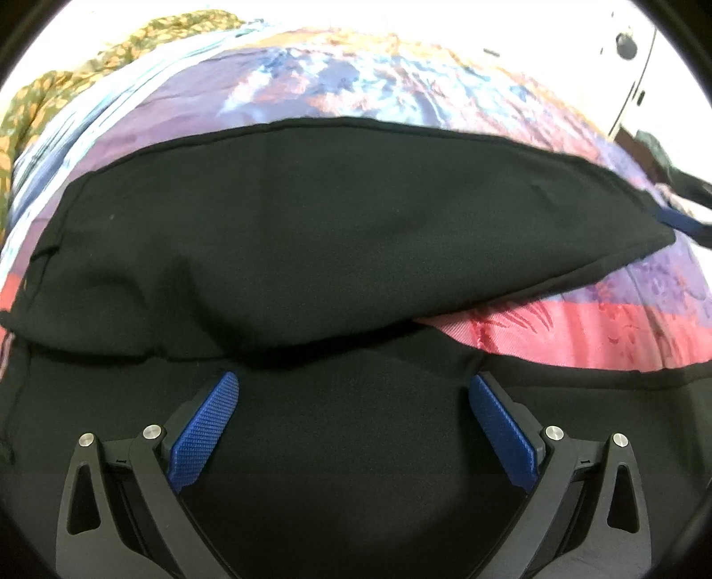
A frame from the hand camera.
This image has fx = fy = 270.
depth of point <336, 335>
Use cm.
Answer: approx. 10.8 cm
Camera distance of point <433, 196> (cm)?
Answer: approx. 15.4 cm
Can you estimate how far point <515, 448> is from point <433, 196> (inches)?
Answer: approx. 5.5 in
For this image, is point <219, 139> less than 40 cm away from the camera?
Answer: yes
